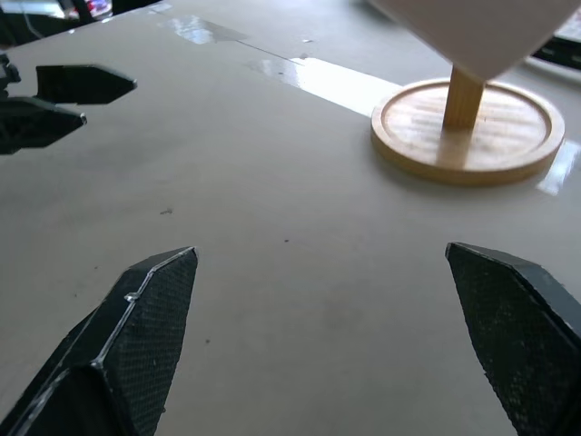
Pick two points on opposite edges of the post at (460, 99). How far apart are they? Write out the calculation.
Physical span ≈ 2.0 cm
Opposite edges: (448, 97), (479, 103)
Span in pixels = √((479 − 448)² + (103 − 97)²) = 32 px
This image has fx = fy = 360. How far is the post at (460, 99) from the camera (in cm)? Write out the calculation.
Depth = focal length × physical span / span in pixels = 360 × 2.0 / 32 = 22.5 cm
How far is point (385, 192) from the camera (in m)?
0.23
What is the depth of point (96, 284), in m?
0.21
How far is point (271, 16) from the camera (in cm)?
50.9
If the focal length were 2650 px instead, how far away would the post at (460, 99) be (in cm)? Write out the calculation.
Depth = focal length × physical span / span in pixels = 2650 × 2.0 / 32 = 165.6 cm
